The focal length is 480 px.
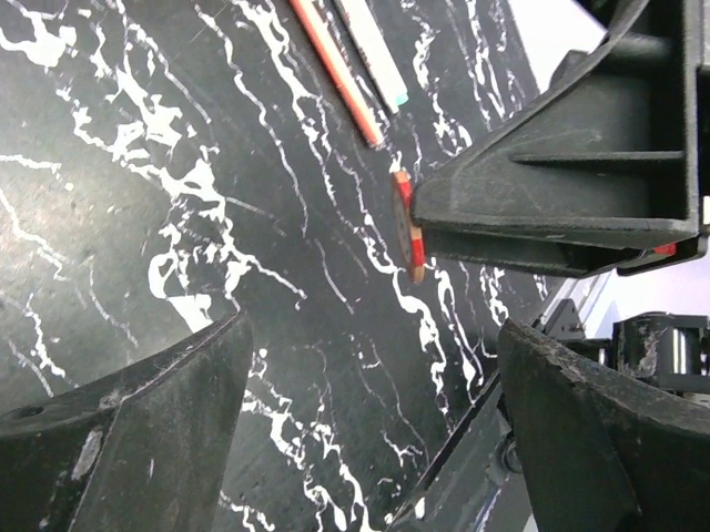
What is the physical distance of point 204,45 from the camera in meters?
0.266

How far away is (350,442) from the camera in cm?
29.3

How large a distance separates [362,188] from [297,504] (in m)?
0.202

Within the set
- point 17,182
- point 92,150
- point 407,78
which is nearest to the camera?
point 17,182

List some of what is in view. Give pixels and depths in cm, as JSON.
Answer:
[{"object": "thin red pen", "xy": [336, 72], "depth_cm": 32.8}, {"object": "green-tipped pen", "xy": [372, 50], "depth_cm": 35.5}]

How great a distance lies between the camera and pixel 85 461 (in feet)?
0.232

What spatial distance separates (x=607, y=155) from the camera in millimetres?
140

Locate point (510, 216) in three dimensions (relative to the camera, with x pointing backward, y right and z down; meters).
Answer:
(-0.146, 0.048, -0.015)

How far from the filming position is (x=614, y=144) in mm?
149

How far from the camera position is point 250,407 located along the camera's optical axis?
9.89 inches

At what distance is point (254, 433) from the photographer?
251 millimetres

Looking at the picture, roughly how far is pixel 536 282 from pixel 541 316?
0.121 feet

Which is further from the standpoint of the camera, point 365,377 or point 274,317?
point 365,377

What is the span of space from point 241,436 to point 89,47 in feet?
0.651

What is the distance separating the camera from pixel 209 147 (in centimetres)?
25.9

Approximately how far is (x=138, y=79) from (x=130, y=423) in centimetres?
20.6

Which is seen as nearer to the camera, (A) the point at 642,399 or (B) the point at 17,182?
(A) the point at 642,399

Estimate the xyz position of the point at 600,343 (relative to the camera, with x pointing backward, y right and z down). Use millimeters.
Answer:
(-438, 232, 73)
